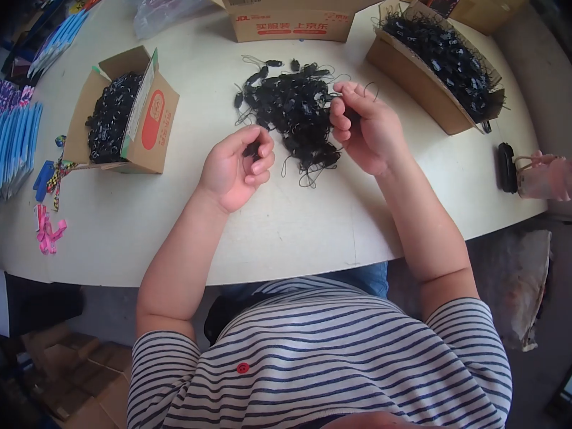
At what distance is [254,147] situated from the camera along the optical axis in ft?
0.822

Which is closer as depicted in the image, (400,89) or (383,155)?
(383,155)

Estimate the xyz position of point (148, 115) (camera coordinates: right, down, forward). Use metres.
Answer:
(-0.189, -0.136, 0.236)

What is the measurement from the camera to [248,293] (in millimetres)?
425

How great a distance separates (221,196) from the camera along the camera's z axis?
24.5 cm

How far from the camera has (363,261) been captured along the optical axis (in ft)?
1.012

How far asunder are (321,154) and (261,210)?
11.8 centimetres

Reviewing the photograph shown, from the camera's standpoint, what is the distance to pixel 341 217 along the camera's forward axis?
313mm

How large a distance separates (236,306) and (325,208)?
284mm

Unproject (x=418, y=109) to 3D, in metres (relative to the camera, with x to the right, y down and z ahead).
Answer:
(0.228, -0.183, 0.301)

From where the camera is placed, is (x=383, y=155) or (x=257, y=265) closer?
(x=383, y=155)

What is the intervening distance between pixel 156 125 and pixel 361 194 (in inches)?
12.66

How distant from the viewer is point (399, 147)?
0.208 m

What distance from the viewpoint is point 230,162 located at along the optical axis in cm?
23.4

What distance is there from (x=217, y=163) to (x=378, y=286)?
1.395 feet

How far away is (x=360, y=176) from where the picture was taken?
12.19 inches

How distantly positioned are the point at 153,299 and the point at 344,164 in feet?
1.083

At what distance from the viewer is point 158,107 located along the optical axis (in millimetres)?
257

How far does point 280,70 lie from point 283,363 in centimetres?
41.0

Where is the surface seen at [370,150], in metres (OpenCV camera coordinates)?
(0.093, -0.071, 0.224)
